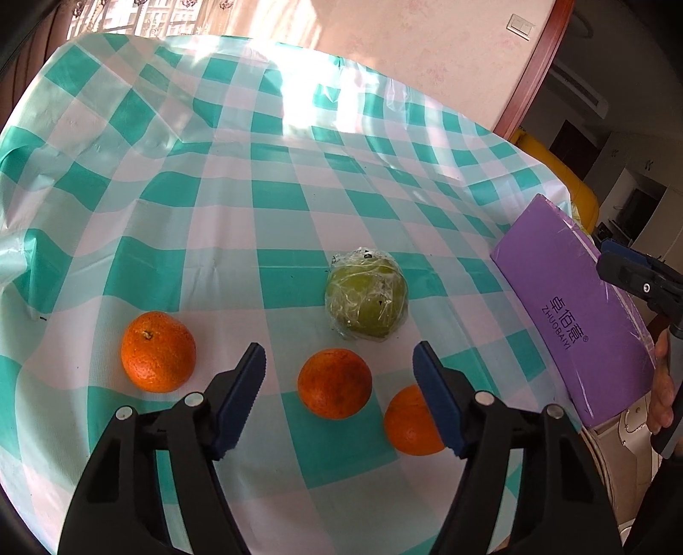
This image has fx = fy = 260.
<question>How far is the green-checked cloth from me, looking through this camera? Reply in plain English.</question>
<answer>Approximately 233mm.</answer>
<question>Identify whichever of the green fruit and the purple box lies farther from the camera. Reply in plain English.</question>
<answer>The more distant is the purple box.</answer>
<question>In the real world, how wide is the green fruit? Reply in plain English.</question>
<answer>My estimate is 56mm.</answer>
